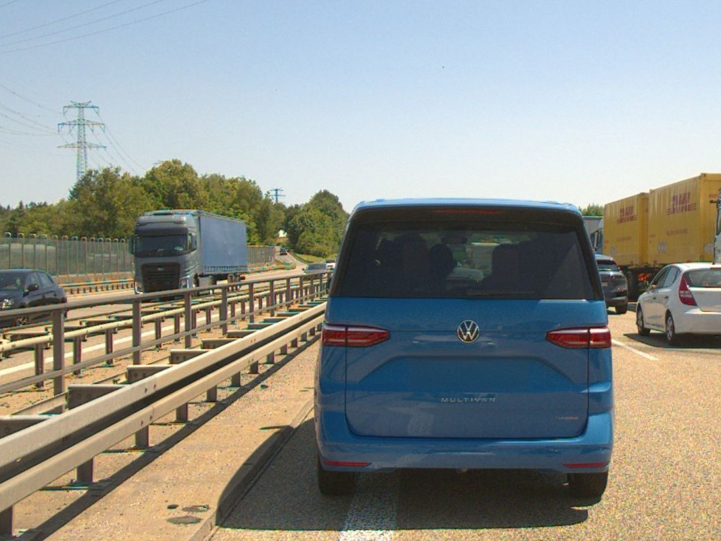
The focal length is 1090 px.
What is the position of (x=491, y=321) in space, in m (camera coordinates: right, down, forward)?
(0.75, 0.28, 6.19)

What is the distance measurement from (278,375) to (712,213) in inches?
876

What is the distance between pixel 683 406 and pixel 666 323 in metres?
9.42

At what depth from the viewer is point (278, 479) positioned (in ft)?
25.0

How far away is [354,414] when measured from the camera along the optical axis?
6374mm

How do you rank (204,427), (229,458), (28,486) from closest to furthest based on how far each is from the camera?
(28,486)
(229,458)
(204,427)

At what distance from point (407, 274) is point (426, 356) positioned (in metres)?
0.52

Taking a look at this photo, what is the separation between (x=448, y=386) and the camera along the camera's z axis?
6.29 meters

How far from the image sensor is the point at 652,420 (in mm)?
10327

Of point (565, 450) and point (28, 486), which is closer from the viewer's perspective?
point (28, 486)

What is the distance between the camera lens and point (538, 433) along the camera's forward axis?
6.27 m

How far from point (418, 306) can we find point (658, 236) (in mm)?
33355

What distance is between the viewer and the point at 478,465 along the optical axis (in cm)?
620

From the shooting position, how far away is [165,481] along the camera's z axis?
7274 mm

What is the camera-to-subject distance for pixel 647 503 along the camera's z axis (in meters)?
6.81

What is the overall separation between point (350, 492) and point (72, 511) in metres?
1.59

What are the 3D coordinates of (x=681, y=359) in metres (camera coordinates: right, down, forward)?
(4.97, 1.32, 16.57)

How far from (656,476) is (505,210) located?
248cm

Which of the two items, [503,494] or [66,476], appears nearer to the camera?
[66,476]

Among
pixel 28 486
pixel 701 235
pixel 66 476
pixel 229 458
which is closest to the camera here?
pixel 28 486

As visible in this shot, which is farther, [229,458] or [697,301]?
[697,301]

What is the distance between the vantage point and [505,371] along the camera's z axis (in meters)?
6.30

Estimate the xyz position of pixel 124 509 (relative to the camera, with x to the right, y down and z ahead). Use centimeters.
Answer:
(-135, 131, 646)
